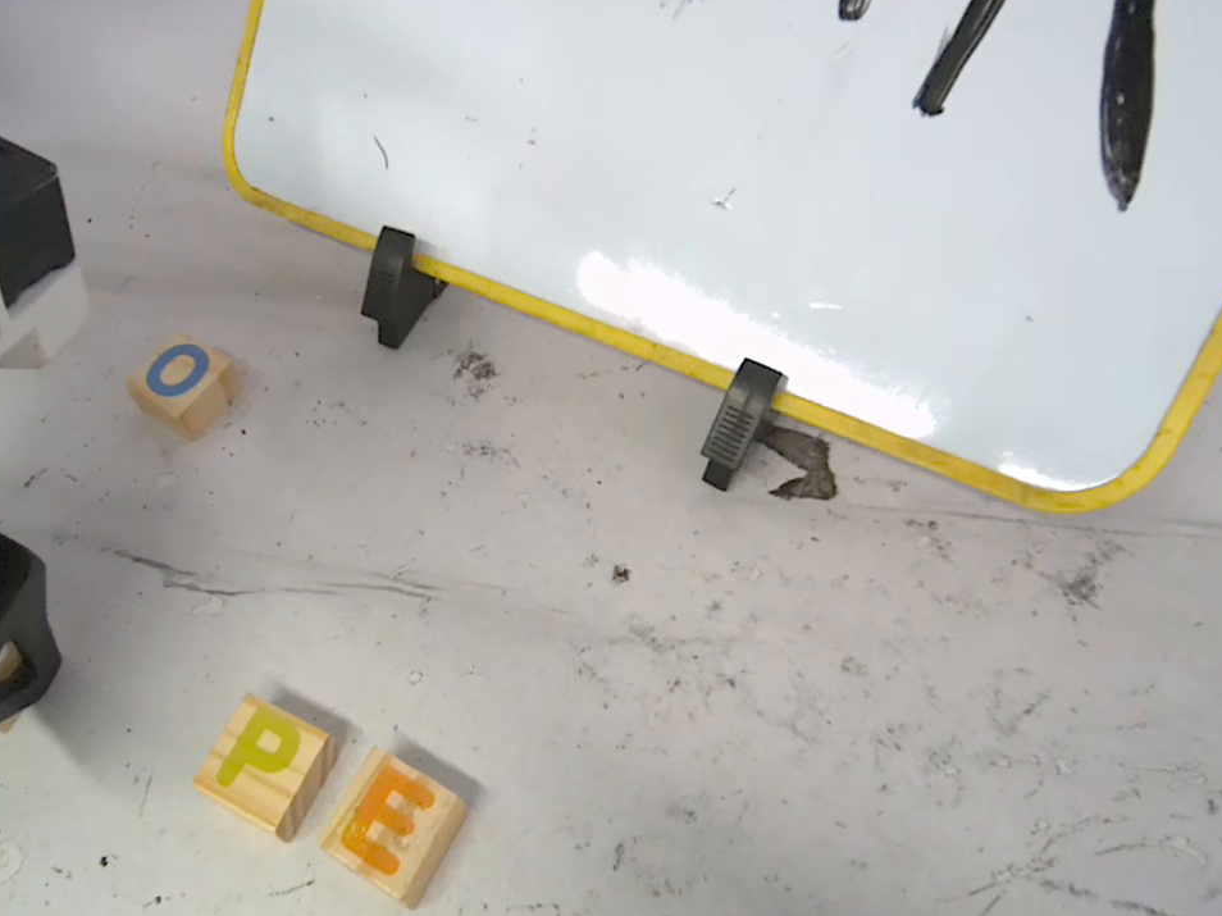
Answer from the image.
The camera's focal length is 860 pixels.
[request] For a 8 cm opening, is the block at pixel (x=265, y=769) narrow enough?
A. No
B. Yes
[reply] B
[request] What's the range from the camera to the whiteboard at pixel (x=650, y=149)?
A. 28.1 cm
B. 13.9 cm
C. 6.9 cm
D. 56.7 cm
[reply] A
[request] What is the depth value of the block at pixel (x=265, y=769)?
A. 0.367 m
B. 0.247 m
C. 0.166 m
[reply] B
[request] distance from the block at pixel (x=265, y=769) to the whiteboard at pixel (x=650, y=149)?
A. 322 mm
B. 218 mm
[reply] B
